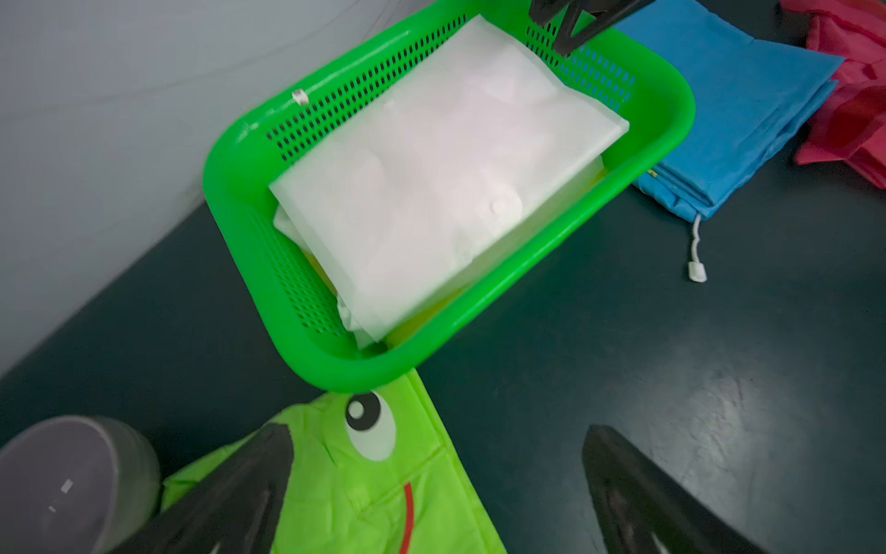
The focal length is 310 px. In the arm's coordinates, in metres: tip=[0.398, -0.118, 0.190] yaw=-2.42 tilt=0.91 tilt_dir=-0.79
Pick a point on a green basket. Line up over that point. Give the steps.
Green basket: pixel (613, 70)
Spot straight below the gripper: (458, 433)
Gap right in the image ~ 0.152 m
Gap up in the image ~ 0.276 m
Image right, in the arm's axes = (cos(yaw), sin(yaw)) = (cos(-2.42), sin(-2.42)) = (-0.751, -0.661)
Image up, in the arm's axes = (-sin(yaw), cos(yaw)) = (0.661, -0.751)
Move = gap right * image right + gap up * image up = 0.152 * (-0.751, -0.661) + 0.276 * (0.661, -0.751) = (0.068, -0.308) m
Goal = tip + move = (0.398, -0.118) + (0.068, -0.308) = (0.466, -0.426) m
Distance to move = sqrt(0.068**2 + (-0.308)**2) = 0.315 m
Lined up to begin with (within 0.02 m)? 0.315 >= 0.02, so no
